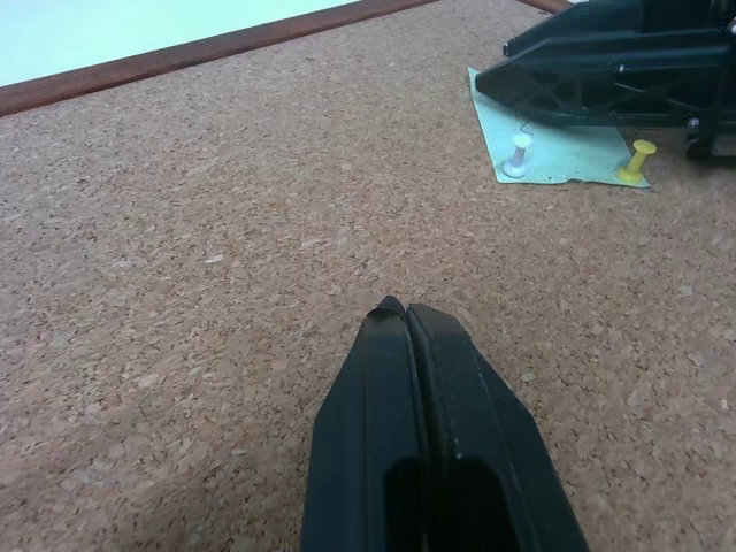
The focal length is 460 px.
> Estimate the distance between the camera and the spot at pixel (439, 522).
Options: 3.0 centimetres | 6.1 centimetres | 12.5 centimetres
6.1 centimetres
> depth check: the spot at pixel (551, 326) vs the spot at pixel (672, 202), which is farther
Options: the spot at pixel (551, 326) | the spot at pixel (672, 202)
the spot at pixel (672, 202)
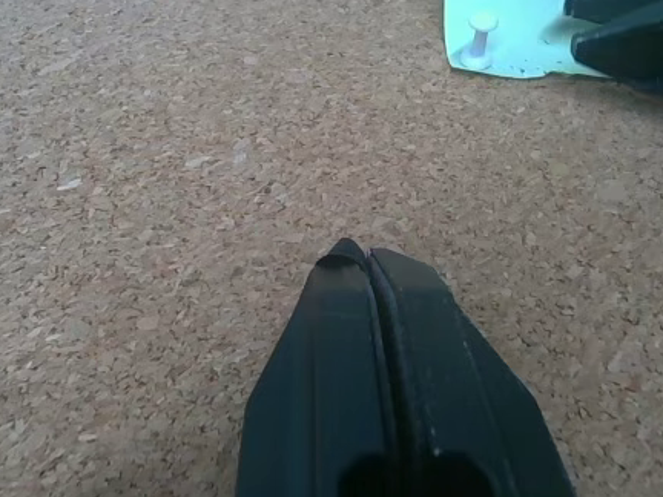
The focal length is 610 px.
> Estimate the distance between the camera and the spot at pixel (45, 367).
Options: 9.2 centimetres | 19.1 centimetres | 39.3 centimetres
9.2 centimetres
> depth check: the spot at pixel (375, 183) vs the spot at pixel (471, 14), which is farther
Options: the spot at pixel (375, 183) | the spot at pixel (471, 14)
the spot at pixel (471, 14)
